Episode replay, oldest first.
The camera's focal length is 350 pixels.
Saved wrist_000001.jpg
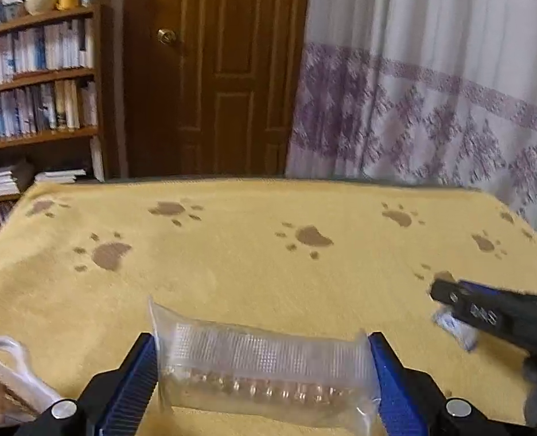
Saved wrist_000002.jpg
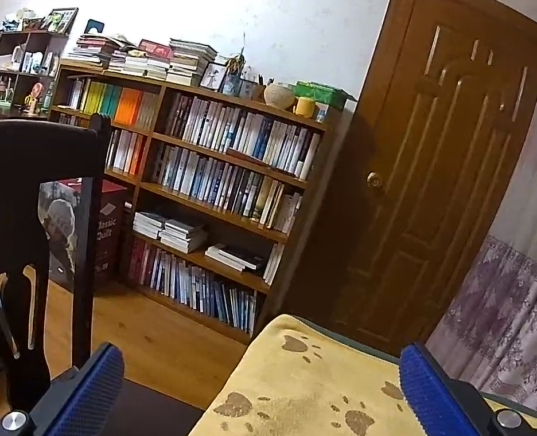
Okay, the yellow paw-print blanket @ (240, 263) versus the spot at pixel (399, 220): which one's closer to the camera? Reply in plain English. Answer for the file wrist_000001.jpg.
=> Comparing how far the yellow paw-print blanket @ (240, 263) and the spot at pixel (399, 220) are from the camera, the nearer is the yellow paw-print blanket @ (240, 263).
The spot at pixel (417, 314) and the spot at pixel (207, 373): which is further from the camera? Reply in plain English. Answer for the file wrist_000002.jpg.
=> Of the two, the spot at pixel (417, 314) and the spot at pixel (207, 373), the farther is the spot at pixel (417, 314).
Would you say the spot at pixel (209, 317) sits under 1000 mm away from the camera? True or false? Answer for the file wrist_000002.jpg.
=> false
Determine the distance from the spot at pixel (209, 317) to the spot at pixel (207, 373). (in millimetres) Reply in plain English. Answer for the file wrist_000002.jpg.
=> As the crow flies, the spot at pixel (209, 317) to the spot at pixel (207, 373) is 376 mm.
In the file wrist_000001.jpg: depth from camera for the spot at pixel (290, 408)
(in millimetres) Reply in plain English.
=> The distance from the camera to the spot at pixel (290, 408) is 92 mm.
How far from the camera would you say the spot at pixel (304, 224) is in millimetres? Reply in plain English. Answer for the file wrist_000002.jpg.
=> The distance between the camera and the spot at pixel (304, 224) comes out to 1682 mm.
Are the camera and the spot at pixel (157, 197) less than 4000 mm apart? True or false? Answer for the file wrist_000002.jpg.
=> true
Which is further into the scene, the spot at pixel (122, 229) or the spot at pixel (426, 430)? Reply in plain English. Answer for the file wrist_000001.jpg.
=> From the camera's viewpoint, the farther of the spot at pixel (122, 229) and the spot at pixel (426, 430) is the spot at pixel (122, 229).
